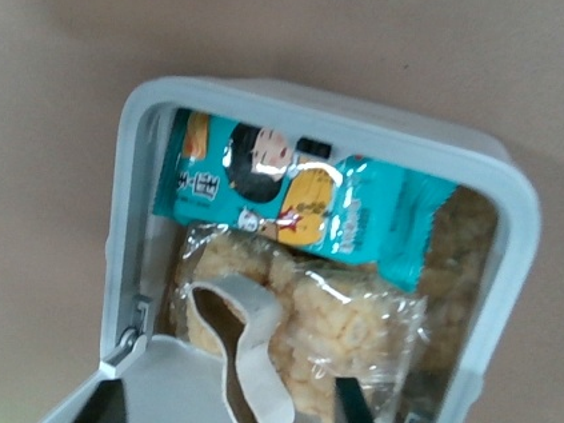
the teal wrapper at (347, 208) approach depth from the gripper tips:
3 centimetres
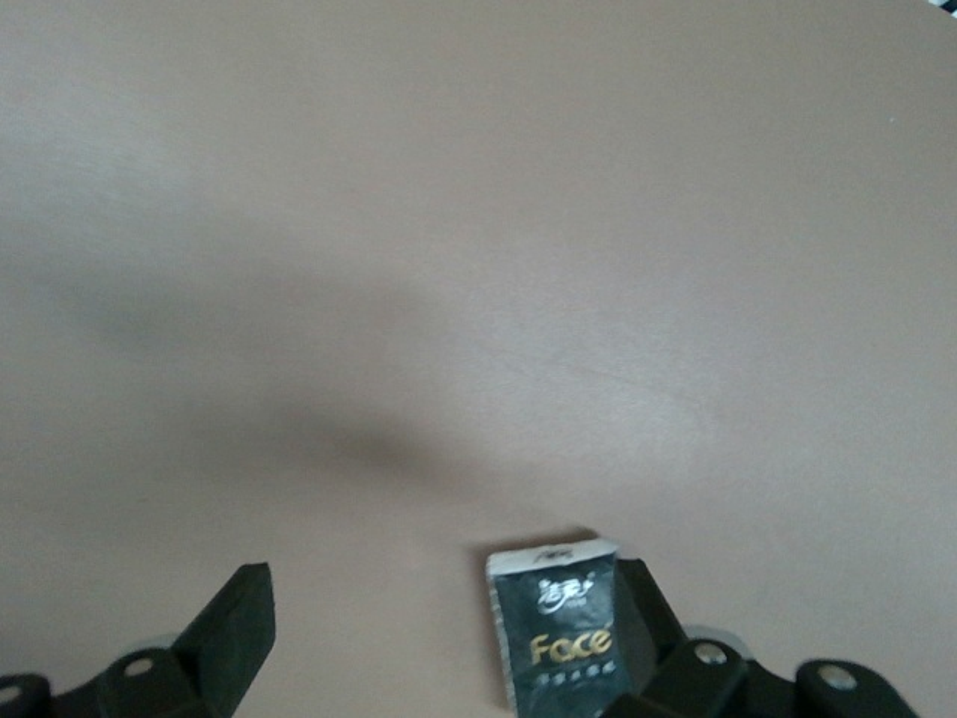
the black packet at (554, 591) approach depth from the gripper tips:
6 centimetres
